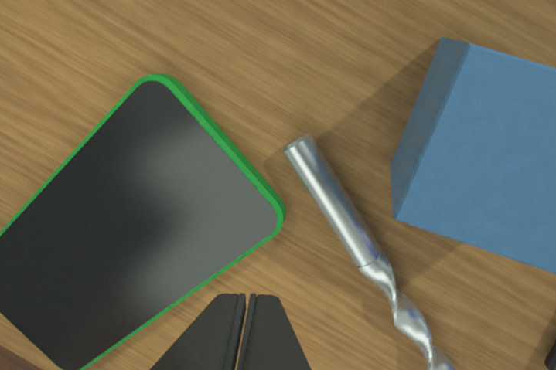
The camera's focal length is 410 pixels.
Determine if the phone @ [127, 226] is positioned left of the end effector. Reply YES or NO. YES
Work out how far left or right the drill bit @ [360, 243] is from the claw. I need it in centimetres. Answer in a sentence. It's 3 cm to the right.
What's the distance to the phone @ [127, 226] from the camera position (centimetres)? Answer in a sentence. I'd say 17 cm.
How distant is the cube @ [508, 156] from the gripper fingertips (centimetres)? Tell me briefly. Approximately 7 cm.
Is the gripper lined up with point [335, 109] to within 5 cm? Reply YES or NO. YES
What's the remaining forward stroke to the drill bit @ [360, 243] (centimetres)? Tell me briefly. Approx. 6 cm.
